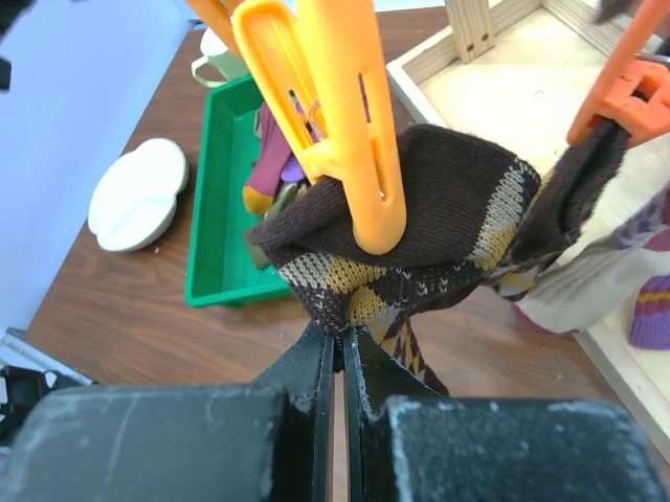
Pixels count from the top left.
In terms of distance to the camera, between pixel [58, 31] and the orange clip at pixel [335, 116] the larger belongs to pixel [58, 31].
Pixel [417, 260] sits 10.9cm from the camera.
Looking through the camera, pixel [445, 260] is about 11.3cm away.
Measured from the camera, pixel [452, 53] is 55.3cm away.
From the viewpoint of this photo, the brown argyle sock at pixel [440, 220] is 10.4cm away.
From the camera's viewpoint, the closer of pixel [520, 368] and pixel [315, 419] is pixel [315, 419].
Measured point to point, pixel [315, 419] and pixel [520, 368] are 41.3cm apart.
